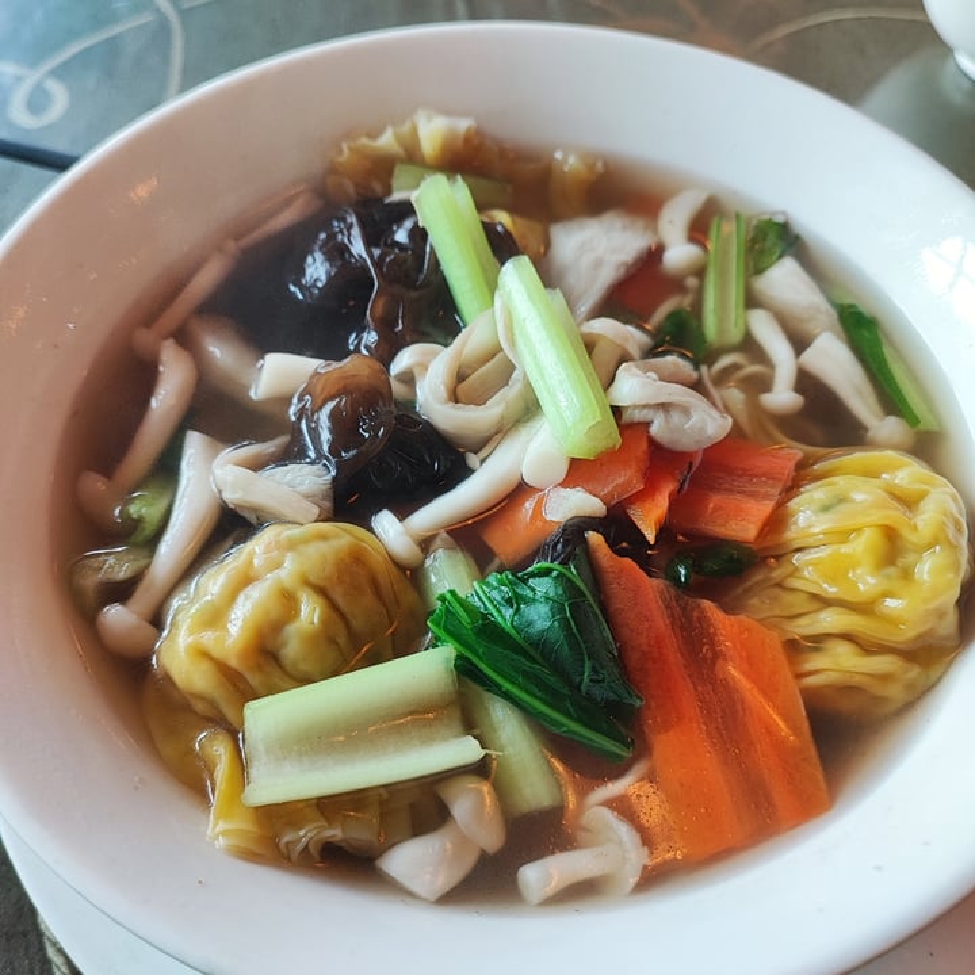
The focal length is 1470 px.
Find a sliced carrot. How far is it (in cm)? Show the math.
Position in the image: (708, 718)
Endpoints: (595, 534), (763, 837)
Size in pixels = sqrt((763 - 595)**2 + (837 - 534)**2) = 346 px
Real size ~ 6.1 cm
Distance from the camera = focal length * real size / size in pixels = 1470 * 6.1 / 346 = 25.9 cm
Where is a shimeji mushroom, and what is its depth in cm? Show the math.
Position in the image: (169, 550)
Endpoints: (121, 653), (215, 442)
Size in pixels = sqrt((215 - 121)**2 + (653 - 442)**2) = 231 px
Real size ~ 4.4 cm
Distance from the camera = focal length * real size / size in pixels = 1470 * 4.4 / 231 = 28.0 cm
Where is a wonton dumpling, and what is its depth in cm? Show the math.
Position in the image: (286, 616)
Endpoints: (156, 665), (402, 573)
Size in pixels = sqrt((402 - 156)**2 + (665 - 573)**2) = 263 px
Real size ~ 4.6 cm
Distance from the camera = focal length * real size / size in pixels = 1470 * 4.6 / 263 = 25.7 cm
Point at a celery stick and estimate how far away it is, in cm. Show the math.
Position in the image: (493, 711)
Endpoints: (436, 540), (536, 811)
Size in pixels = sqrt((536 - 436)**2 + (811 - 540)**2) = 289 px
Real size ~ 5.1 cm
Distance from the camera = focal length * real size / size in pixels = 1470 * 5.1 / 289 = 25.9 cm
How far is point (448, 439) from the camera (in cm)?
29.5
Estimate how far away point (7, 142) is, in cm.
37.1
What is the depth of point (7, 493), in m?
0.26
